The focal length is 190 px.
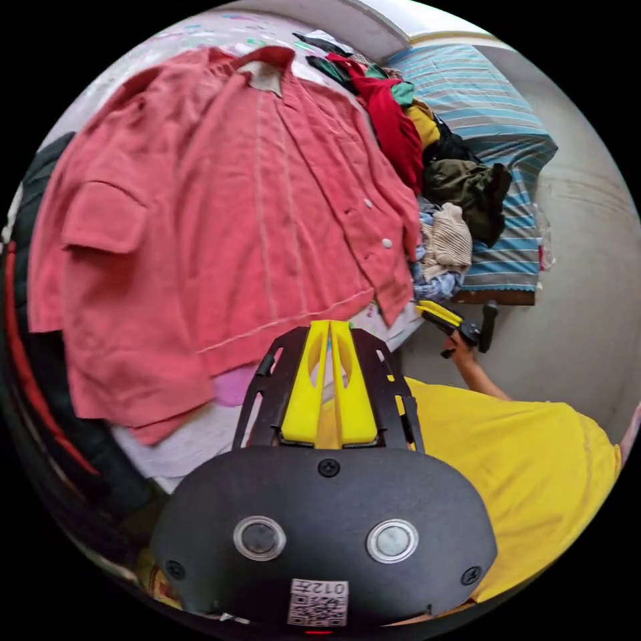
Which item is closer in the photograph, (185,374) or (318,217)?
(185,374)

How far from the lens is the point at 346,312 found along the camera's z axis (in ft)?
1.18

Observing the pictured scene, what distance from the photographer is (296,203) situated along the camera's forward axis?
269 mm

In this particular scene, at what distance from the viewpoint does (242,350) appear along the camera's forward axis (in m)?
0.24

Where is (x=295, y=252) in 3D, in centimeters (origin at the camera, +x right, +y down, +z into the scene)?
(-4.1, -11.5, 27.8)

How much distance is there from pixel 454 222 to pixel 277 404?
865mm

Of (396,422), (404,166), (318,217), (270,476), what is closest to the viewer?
(270,476)

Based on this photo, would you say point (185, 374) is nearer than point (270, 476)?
No

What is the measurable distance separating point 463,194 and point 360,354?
976 millimetres

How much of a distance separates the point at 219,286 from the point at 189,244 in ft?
0.21

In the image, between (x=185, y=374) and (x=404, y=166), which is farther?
(x=404, y=166)

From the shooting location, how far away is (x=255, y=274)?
0.24m

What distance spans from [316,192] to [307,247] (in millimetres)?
116

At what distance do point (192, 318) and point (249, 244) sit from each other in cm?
12.2

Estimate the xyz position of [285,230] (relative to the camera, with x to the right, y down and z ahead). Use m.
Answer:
(-0.056, -0.145, 0.263)

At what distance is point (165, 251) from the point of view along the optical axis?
15.5 cm

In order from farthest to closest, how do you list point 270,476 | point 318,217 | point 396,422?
1. point 318,217
2. point 396,422
3. point 270,476

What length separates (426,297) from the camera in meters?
0.58

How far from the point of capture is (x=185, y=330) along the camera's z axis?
0.18 metres

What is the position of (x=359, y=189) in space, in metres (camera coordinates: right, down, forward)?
(0.087, -0.312, 0.357)

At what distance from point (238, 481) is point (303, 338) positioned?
7.8 centimetres

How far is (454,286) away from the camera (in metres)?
0.67

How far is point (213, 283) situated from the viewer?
0.679 feet
